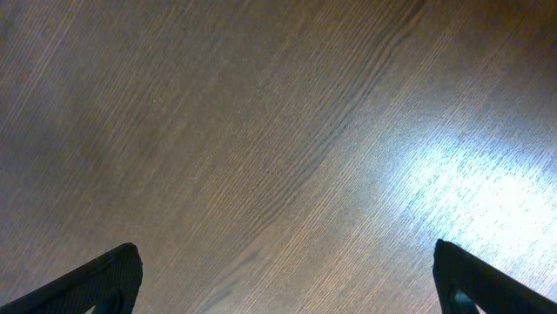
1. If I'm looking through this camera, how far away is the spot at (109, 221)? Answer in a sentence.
From the lens, the spot at (109, 221) is about 28.9 centimetres away.
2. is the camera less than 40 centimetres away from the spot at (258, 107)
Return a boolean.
True
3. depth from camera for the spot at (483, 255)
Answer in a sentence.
The spot at (483, 255) has a depth from the camera of 29.9 centimetres.
